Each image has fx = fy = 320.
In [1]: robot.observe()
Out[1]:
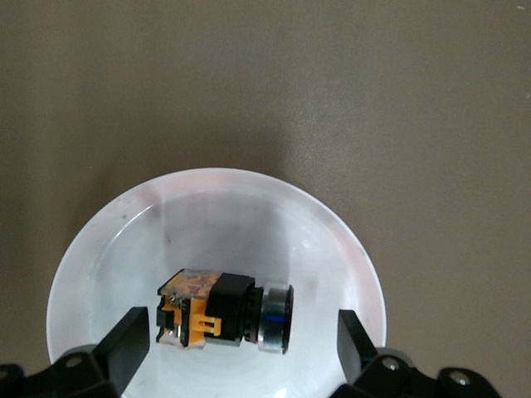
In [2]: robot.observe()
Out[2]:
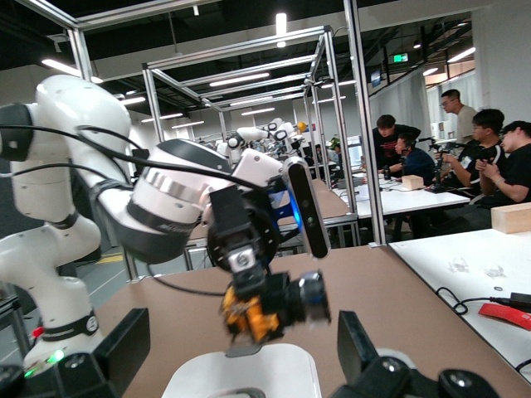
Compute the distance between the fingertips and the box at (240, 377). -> about 0.390 m
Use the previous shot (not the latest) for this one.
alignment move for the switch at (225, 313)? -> left: 0.010 m; up: 0.005 m
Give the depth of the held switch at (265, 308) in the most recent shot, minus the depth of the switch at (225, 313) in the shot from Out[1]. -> 0.155 m
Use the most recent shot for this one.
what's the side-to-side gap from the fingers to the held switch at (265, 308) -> right: 0.011 m
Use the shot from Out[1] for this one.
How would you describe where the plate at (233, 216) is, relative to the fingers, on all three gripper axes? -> left: 0.008 m; up: 0.048 m; forward: 0.025 m
